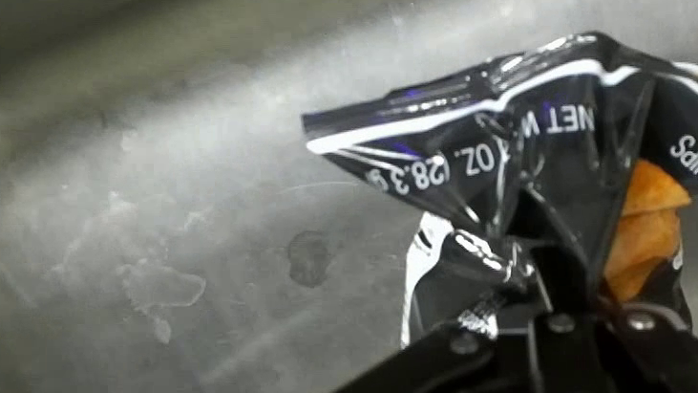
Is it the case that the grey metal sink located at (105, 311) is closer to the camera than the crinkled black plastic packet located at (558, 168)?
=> no
